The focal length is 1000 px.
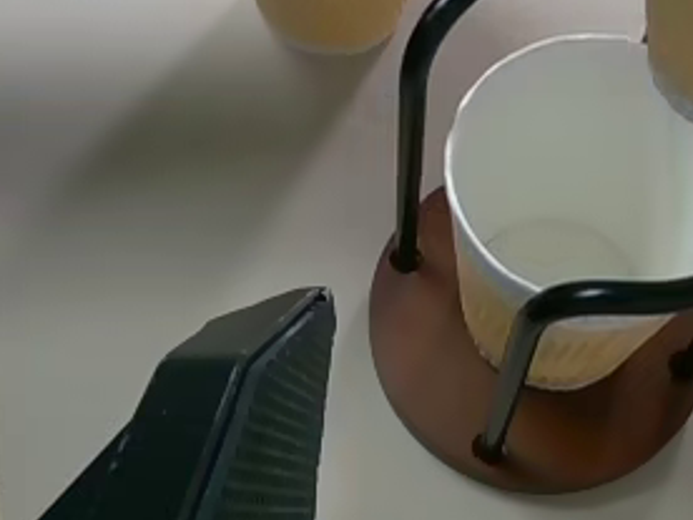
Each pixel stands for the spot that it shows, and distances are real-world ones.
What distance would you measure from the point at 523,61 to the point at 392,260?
89mm

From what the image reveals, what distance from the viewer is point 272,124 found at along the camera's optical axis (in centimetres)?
33.9

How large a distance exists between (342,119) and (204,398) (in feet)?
0.882

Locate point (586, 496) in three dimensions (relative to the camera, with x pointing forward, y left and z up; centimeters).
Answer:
(28.6, -7.0, -6.9)

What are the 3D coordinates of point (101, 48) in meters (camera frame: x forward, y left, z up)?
(0.353, 0.083, 0.073)

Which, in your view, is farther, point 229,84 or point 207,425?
point 229,84

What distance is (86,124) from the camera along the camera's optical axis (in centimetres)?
34.1

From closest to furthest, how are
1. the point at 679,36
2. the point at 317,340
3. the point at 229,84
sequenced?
the point at 317,340
the point at 679,36
the point at 229,84

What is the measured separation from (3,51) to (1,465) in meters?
0.142

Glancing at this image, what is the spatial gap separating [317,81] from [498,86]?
0.118 m

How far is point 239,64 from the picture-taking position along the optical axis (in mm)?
349

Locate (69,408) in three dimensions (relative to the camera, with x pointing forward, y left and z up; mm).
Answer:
(302, 79, -42)

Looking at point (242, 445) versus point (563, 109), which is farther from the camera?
point (563, 109)

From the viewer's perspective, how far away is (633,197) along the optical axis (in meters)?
0.284

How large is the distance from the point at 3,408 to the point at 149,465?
24.7 cm

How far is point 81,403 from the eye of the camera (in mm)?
303

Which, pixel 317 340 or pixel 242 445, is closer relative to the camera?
pixel 242 445

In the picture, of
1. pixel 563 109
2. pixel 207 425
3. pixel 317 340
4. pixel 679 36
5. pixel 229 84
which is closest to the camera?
pixel 207 425

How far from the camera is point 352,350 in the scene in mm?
306

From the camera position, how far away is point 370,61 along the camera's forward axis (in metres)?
0.349

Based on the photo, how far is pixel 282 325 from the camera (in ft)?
0.299

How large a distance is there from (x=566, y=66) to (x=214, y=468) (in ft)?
0.632

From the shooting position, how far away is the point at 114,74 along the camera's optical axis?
34.9 centimetres
